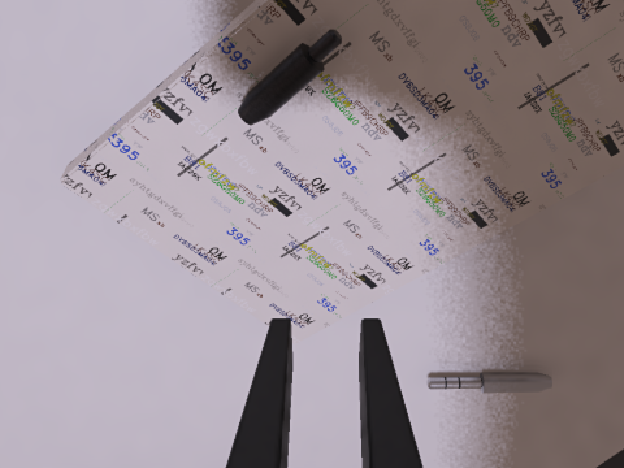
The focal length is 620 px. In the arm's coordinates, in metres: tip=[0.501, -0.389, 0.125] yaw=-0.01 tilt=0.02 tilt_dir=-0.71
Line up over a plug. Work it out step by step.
Plug: at (287, 78)
Spot straight below the gripper: (323, 77)
Offset right in the picture ≈ -0.012 m
Offset up in the picture ≈ 0.005 m
Picture right, in the arm's axes = (cos(yaw), sin(yaw)) = (cos(-0.01), sin(-0.01)) = (1.000, -0.010)
Picture up, in the arm's axes = (-sin(yaw), cos(yaw)) = (0.010, 1.000)
Move = offset right × picture right + offset up × picture up = -0.012 × (1.000, -0.010) + 0.005 × (0.010, 1.000) = (-0.012, 0.005) m
Goal = tip + move = (0.501, -0.389) + (-0.012, 0.005) = (0.489, -0.384) m
Length of the move = √((-0.012)² + 0.005²) = 0.013 m
Lined up before moving (within 0.02 m)? 0.013 < 0.02, so yes
